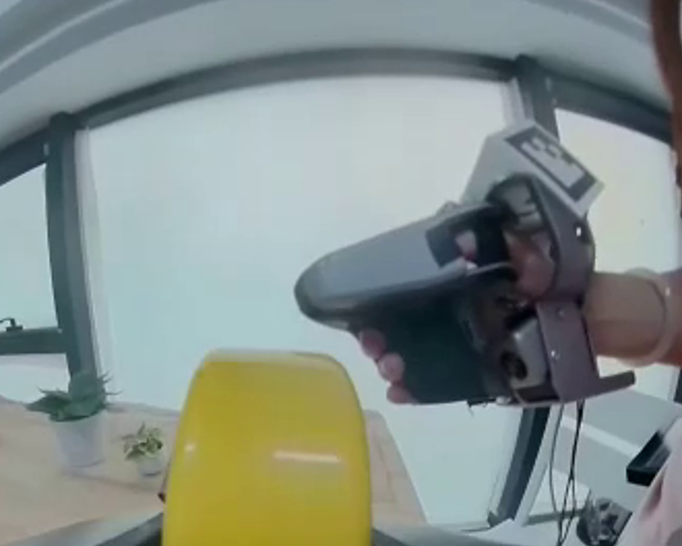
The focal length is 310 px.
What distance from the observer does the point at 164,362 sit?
3.246 ft

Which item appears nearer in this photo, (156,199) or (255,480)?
(255,480)

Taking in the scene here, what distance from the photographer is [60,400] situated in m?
0.342

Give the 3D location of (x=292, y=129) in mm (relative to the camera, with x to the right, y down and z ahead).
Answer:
(-144, -492, 1063)

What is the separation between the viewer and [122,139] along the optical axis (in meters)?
1.012

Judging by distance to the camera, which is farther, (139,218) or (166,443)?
(139,218)

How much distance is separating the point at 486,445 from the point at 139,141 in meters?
1.721

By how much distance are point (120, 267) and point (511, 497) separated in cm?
175.5

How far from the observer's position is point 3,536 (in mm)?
144

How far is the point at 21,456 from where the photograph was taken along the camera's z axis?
325 mm

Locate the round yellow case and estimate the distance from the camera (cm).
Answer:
[265,499], 5.3 cm

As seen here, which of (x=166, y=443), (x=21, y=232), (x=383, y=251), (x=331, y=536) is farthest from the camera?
(x=21, y=232)

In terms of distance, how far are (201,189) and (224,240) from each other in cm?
20.5

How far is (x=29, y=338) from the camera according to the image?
886 mm

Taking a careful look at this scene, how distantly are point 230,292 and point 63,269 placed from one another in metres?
0.656

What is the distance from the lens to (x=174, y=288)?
100.6 centimetres

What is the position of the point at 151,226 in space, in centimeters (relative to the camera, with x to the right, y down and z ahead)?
(-66.2, -20.0, 101.1)

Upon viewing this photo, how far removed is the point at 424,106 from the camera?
1096mm
